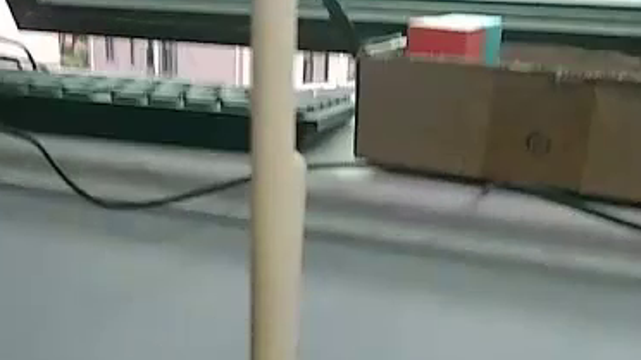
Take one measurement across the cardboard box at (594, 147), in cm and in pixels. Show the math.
Real size ≈ 4.7 cm
Edges: (590, 197), (600, 78)
Size in pixels = √((600 - 590)² + (197 - 78)²) = 119 px
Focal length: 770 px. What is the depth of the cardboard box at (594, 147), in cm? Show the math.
Depth = focal length · real size / size in pixels = 770 · 4.7 / 119 = 30.4 cm
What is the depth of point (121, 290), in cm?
45.9
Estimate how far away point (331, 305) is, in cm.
41.1
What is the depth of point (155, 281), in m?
0.448
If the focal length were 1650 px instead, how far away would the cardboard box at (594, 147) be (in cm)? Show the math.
Depth = focal length · real size / size in pixels = 1650 · 4.7 / 119 = 65.2 cm
